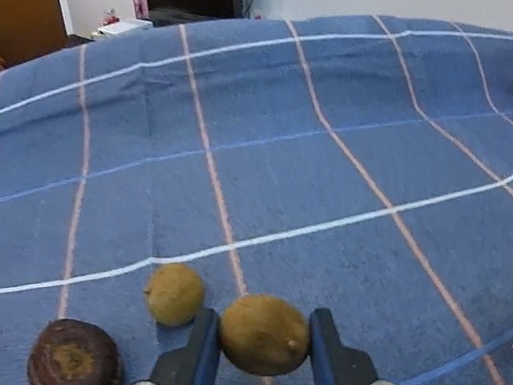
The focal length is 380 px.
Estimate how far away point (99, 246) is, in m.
0.190
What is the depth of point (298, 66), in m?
0.279
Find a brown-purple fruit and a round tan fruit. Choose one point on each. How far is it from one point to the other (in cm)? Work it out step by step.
Brown-purple fruit: pixel (74, 361), depth: about 12.0 cm
Round tan fruit: pixel (262, 333), depth: about 10.6 cm
Gap in the image plane: about 7.2 cm
Depth gap = 12.0 - 10.6 = 1.4 cm
Total distance = sqrt(gap in the image plane^2 + depth gap^2) = sqrt(7.2^2 + 1.4^2) = 7.3 cm
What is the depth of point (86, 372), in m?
0.119
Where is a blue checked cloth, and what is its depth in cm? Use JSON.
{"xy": [354, 166], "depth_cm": 23.1}
